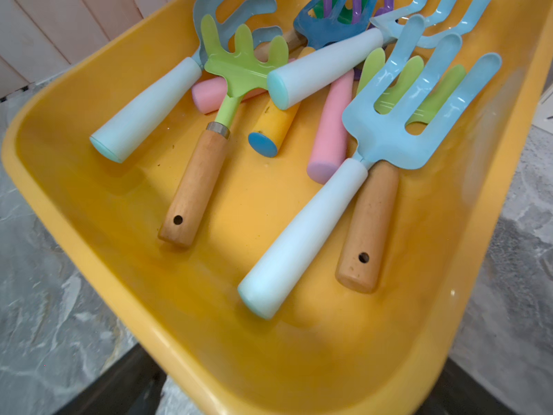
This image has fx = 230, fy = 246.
Figure out the distance from the fingertips to the glossy pale blue rake located at (387, 137). Answer: 118 millimetres.
How far is it from the fingertips to the wooden handles located at (197, 187)? Answer: 100 millimetres.
